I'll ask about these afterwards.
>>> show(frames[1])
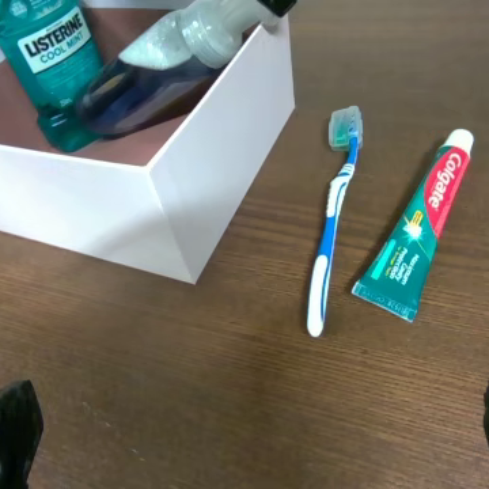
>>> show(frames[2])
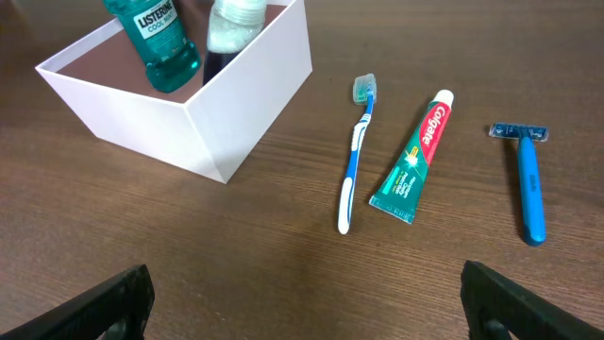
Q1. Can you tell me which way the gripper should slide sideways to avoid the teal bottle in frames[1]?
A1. right

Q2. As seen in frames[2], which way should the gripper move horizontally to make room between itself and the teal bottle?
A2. right

